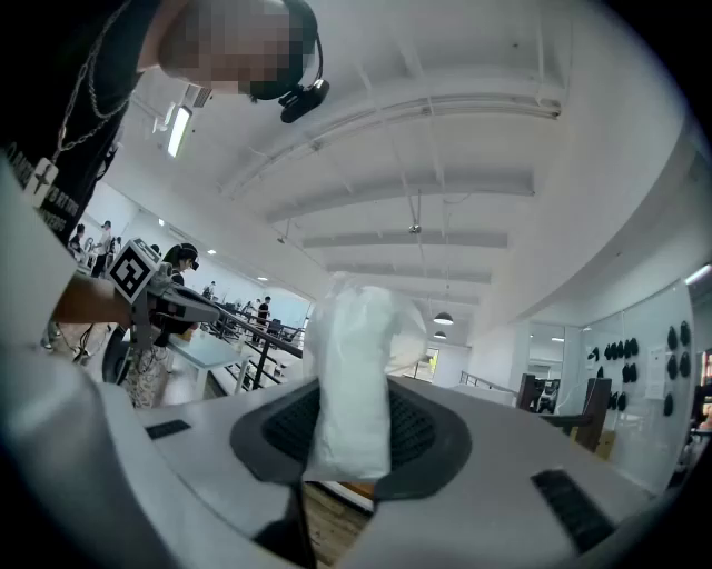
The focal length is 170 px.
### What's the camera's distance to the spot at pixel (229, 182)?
Somewhere near 9.0 ft.

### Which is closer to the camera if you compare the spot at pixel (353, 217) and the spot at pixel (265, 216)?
That's the spot at pixel (353, 217).

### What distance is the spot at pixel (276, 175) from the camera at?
Roughly 8.7 ft from the viewpoint.

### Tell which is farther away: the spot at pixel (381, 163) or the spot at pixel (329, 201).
The farther one is the spot at pixel (329, 201).

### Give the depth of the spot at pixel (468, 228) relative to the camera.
Maybe 9.4 ft.

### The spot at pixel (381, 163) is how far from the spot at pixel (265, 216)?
It comes to 11.4 ft.

